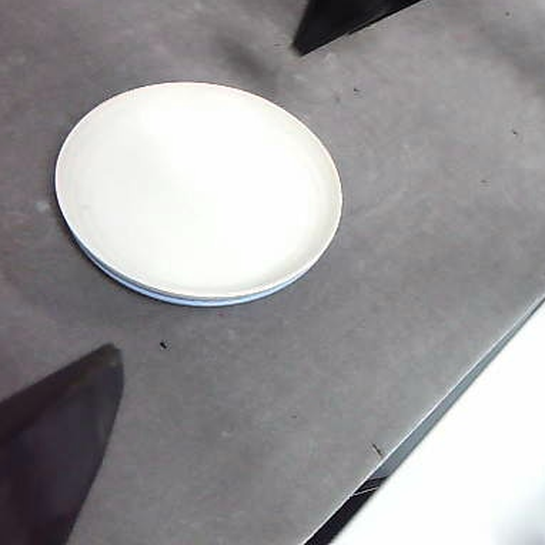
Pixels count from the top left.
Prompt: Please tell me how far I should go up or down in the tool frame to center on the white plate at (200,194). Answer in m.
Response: Move the gripper 0.098 metres down.

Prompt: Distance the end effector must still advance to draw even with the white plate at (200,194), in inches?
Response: Around 14.4 inches to go.

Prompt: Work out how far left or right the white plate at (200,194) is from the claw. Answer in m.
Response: 0.128 metres to the left.

